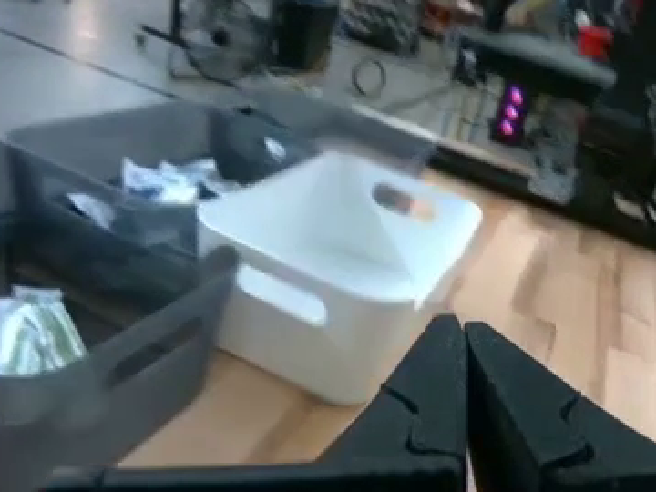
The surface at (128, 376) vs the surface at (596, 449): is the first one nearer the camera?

no

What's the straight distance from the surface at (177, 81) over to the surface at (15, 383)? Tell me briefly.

Around 298.0 cm.

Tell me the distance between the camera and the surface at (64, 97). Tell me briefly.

About 264.8 cm from the camera.

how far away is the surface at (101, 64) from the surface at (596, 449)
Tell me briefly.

Roughly 331.8 cm in a straight line.

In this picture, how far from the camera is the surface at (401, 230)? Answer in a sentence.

I'd say 45.8 cm.

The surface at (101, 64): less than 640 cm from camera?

yes

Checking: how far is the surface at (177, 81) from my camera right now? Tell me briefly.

Estimated at 302.7 cm.

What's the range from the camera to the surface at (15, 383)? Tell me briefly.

Depth: 24.0 cm.

